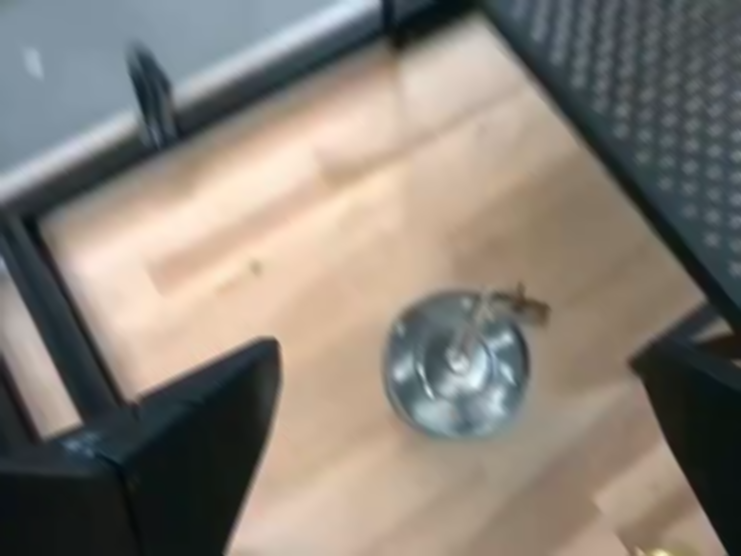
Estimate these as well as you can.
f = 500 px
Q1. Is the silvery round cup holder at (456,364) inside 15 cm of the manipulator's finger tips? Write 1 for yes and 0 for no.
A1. 0

